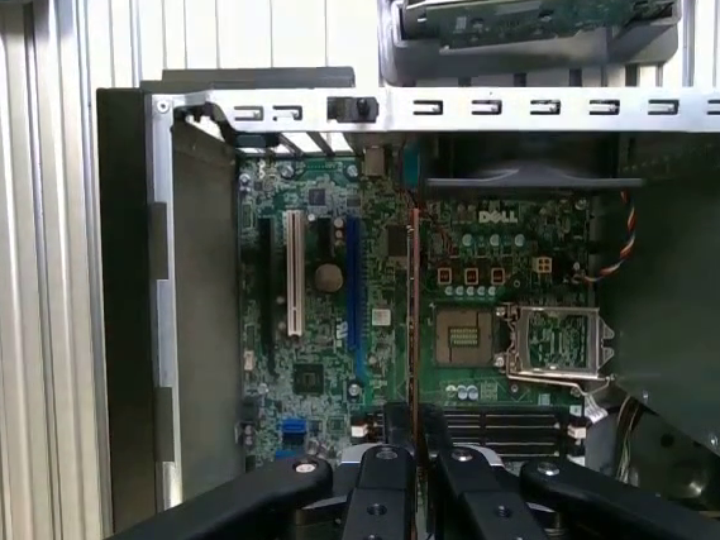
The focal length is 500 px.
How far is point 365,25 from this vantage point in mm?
350

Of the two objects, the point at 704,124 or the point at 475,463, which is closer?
the point at 475,463

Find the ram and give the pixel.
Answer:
(411,310)

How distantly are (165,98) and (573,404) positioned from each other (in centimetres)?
31.9

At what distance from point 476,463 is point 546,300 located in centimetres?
25.3

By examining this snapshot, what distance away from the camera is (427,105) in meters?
0.19

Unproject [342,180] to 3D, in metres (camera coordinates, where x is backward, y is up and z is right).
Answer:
(-0.348, 0.062, -0.012)

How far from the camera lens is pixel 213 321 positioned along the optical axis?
31.8 centimetres

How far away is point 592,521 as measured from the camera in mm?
94

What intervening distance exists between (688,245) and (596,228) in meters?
0.11

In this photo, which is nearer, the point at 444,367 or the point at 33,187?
the point at 444,367

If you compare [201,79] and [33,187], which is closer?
[201,79]

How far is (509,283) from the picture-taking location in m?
0.34

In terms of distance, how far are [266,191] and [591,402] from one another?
277 millimetres

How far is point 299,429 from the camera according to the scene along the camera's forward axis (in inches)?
14.05

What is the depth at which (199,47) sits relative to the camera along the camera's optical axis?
35.9cm

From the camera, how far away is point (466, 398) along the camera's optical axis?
0.35 meters

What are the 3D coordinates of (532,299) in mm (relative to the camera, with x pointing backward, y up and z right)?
(-344, -20, 120)

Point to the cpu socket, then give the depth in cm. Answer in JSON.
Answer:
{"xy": [529, 342], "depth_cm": 34.6}
